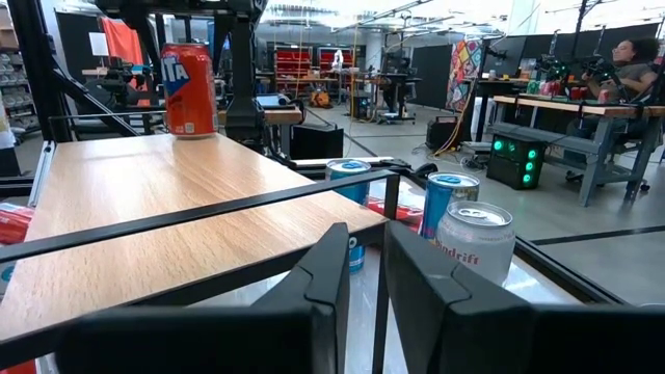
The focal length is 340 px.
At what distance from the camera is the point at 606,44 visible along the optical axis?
289.6cm

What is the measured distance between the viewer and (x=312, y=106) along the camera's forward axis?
5024 millimetres

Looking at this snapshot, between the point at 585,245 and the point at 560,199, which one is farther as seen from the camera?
the point at 560,199

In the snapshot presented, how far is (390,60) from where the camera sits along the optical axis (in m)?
4.720

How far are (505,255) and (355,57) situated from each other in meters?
4.911

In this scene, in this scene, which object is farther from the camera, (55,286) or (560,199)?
(560,199)

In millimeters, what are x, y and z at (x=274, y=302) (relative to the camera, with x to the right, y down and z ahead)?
(-10, 21, 59)

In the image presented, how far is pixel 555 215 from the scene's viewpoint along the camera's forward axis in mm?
2884

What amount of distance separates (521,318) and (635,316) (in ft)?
0.041

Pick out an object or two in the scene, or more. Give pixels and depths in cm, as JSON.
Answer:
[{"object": "shelf", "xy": [156, 208], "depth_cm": 22.0}, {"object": "red can", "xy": [187, 88], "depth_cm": 45.0}]

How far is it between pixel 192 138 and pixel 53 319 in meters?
0.368

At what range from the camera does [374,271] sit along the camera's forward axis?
0.417 meters

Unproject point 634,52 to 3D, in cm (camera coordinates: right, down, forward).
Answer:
(227.1, -99.8, 250.9)

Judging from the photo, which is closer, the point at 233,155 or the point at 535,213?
the point at 233,155

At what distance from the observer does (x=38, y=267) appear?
153 mm

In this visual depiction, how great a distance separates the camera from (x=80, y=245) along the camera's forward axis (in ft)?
0.559

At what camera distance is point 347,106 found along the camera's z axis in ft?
17.035

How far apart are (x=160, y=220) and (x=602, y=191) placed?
14.361 ft
